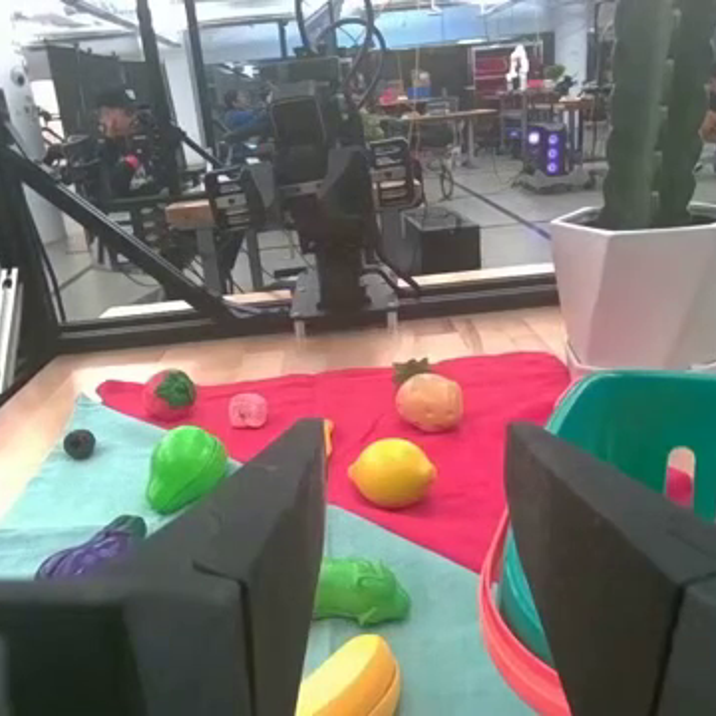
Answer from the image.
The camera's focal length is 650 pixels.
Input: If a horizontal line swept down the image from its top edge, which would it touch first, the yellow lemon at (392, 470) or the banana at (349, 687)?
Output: the yellow lemon
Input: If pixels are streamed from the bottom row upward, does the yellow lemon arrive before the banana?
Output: no
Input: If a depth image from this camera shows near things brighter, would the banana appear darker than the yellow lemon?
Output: no
